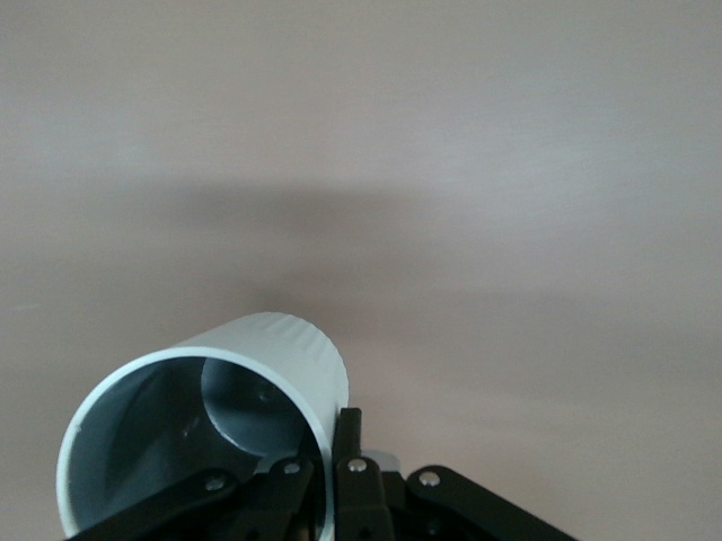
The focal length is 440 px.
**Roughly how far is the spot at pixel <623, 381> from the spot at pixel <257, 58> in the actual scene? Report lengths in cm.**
35.7 cm.

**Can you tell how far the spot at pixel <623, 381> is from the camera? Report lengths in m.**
0.325 m.

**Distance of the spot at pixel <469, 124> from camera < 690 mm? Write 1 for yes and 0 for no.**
1

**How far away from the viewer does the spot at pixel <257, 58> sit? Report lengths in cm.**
30.6 cm.

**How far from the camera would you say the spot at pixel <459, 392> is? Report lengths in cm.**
34.0 cm.

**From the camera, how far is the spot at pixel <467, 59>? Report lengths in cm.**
29.2 cm.

